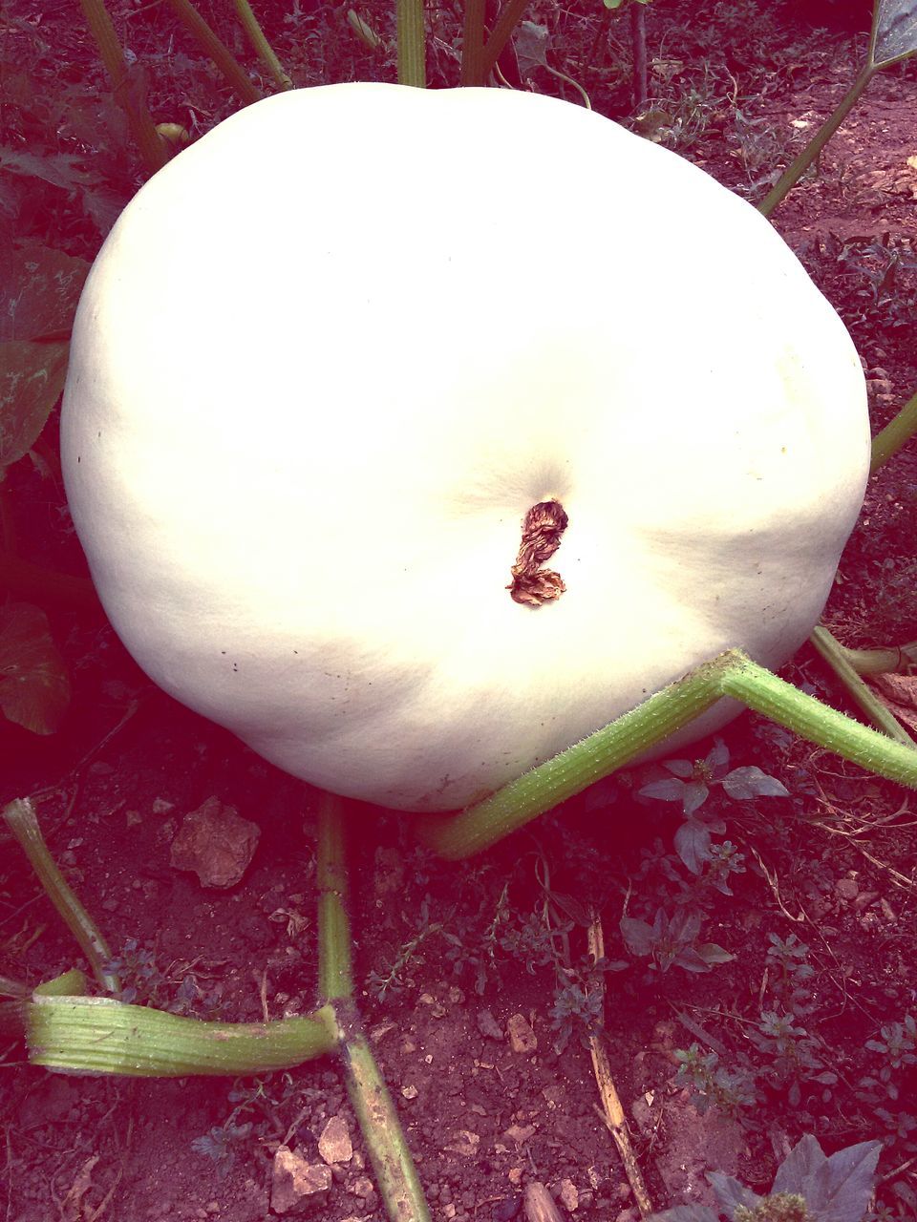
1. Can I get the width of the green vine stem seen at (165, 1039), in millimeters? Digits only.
30
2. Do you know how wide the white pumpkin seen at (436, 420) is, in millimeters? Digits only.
383
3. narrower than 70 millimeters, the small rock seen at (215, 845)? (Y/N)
Y
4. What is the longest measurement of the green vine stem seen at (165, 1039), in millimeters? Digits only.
144
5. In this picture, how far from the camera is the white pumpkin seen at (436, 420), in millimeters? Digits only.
791
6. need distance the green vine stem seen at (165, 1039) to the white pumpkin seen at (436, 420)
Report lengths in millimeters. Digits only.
316
